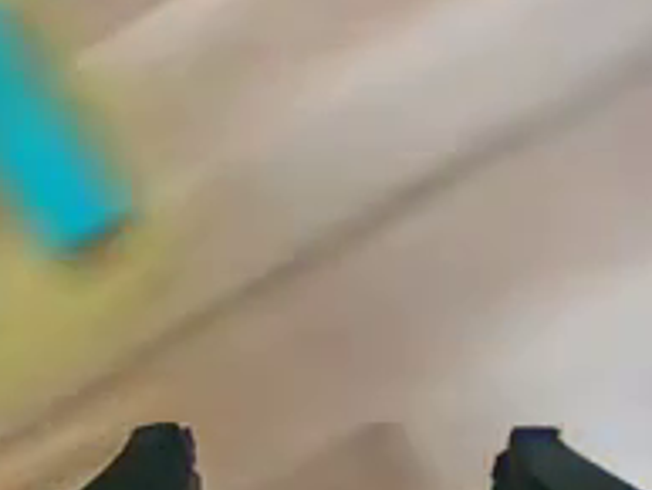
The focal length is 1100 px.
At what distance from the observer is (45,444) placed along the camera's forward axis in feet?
0.964

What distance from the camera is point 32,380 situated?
29.7cm

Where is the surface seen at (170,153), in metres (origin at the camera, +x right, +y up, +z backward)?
(-0.044, 0.025, -0.306)

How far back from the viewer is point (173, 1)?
31.3cm

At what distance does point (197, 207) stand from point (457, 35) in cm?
8.6

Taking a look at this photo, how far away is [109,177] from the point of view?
0.973 feet

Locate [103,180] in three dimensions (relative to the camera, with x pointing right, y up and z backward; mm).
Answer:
(-60, 17, -289)

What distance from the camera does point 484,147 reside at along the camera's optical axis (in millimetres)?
304

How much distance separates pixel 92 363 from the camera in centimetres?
29.7

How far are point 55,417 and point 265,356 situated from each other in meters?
0.060

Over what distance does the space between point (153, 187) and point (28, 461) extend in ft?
0.272

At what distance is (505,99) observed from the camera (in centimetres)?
30.5

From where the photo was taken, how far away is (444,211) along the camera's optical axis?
301mm

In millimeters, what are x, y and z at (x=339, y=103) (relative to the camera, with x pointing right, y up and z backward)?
(3, 39, -307)

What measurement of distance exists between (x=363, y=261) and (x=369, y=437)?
0.047 m

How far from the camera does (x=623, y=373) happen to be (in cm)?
29.3

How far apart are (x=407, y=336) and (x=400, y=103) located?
6.4cm
